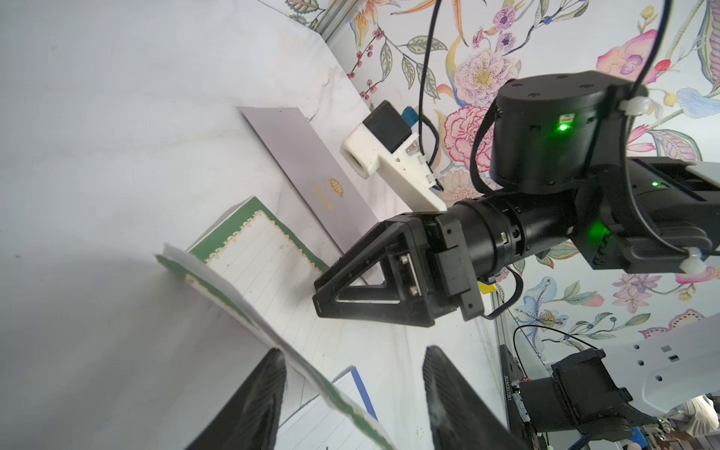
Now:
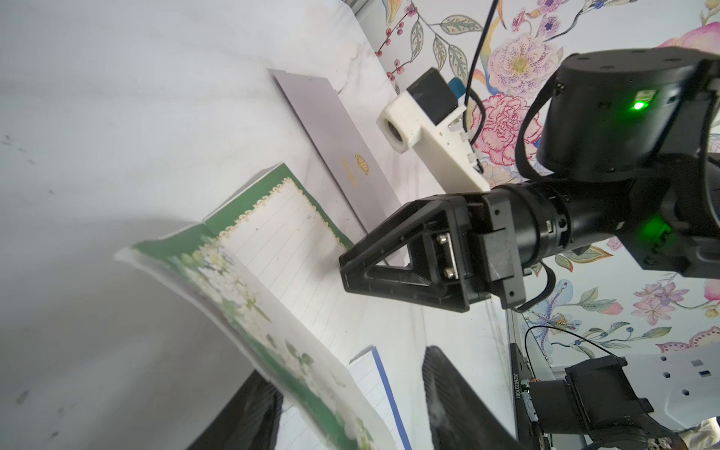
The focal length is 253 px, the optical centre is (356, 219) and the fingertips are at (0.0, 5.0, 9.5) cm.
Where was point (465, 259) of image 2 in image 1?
[427, 276]
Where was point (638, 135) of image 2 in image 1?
[568, 151]
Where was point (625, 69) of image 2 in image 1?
[547, 97]
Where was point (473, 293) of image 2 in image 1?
[438, 308]
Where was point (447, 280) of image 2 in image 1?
[412, 298]
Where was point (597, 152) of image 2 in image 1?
[537, 168]
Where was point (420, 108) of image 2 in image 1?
[376, 138]
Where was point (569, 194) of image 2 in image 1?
[520, 206]
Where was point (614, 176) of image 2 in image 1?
[555, 188]
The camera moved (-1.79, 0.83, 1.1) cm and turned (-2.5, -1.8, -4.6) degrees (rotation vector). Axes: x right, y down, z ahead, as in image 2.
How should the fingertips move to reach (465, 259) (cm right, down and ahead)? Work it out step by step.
Match in image 1: (427, 276)
Lens distortion: small
Without the rotation = (427, 276) rotated by (2.5, 1.8, 4.6) degrees = (431, 271)
Shift in x = 431 − 465 = -34 px
Pixels from centre = 431 − 356 = 75 px
Depth = (focal length × move right − pixels from centre × move ahead) / shift = (253 × (-1.79) − 75 × 1.1) / (-34) = (-452.87 − 82.5) / (-34) = -535.37 / (-34) = 15.7 cm
Right of the camera ≈ 6.8 cm
Down from the camera ≈ 2.3 cm
Offset = (right, down, depth) − fingertips = (6.8, 2.3, 15.7) − (0.0, 5.0, 9.5) = (6.8, -2.7, 6.2) cm
Between the fingers? no
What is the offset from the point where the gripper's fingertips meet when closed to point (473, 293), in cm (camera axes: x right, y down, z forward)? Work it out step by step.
Match in image 1: (438, 308)
Lens distortion: small
Without the rotation = (438, 308) rotated by (2.5, 1.8, 4.6) degrees = (439, 303)
Shift in x = 439 − 473 = -34 px
Pixels from centre = 439 − 356 = 83 px
Depth = (focal length × move right − pixels from centre × move ahead) / shift = (253 × (-1.79) − 83 × 1.1) / (-34) = (-452.87 − 91.3) / (-34) = -544.17 / (-34) = 16.0 cm
Right of the camera ≈ 7.4 cm
Down from the camera ≈ 4.4 cm
Offset = (right, down, depth) − fingertips = (7.4, 4.4, 16.0) − (0.0, 5.0, 9.5) = (7.4, -0.6, 6.5) cm
Between the fingers? no
